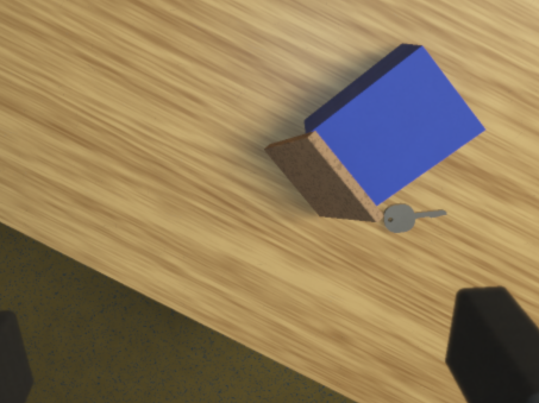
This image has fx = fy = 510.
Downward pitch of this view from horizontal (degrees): 71
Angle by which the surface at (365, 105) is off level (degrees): 0
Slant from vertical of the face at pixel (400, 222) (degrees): 90
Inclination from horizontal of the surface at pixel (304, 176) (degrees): 62
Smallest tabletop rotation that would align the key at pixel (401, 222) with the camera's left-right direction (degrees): 8
